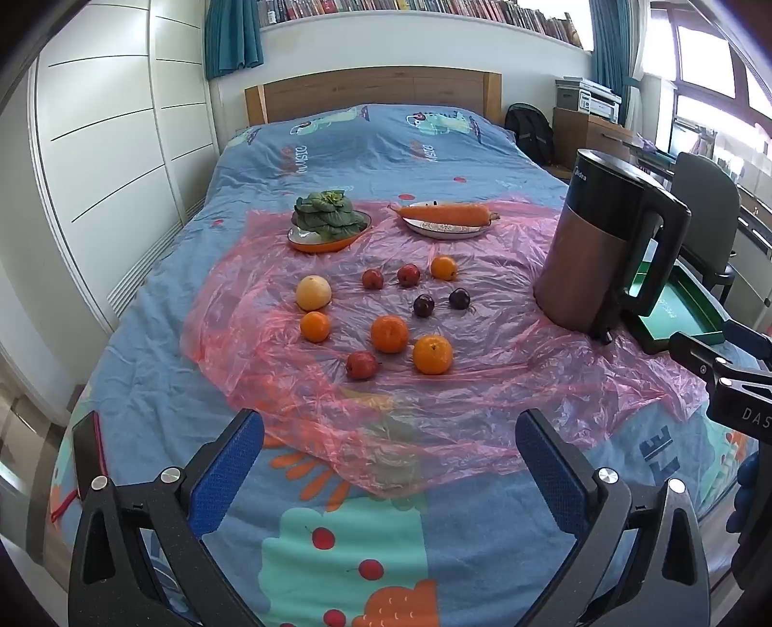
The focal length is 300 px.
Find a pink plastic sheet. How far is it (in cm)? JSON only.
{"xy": [400, 432], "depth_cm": 27.1}
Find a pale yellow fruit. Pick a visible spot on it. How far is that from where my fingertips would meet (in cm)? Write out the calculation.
Where the fingertips would meet: pixel (386, 402), depth ≈ 13.1 cm
Pale yellow fruit: pixel (312, 294), depth ≈ 40.3 cm
Forward = object depth - fingertip depth = 40.3 - 13.1 = 27.2 cm
Right of the fingertips ≈ -10.4 cm
Down from the fingertips ≈ -7.8 cm
Distance = √(forward² + right² + down²) = √(27.2² + (-10.4)² + (-7.8)²) = 30.1 cm
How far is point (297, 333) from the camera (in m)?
0.366
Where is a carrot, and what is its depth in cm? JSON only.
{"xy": [459, 214], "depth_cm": 55.3}
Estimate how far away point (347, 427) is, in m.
0.278
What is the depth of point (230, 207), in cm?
79.0
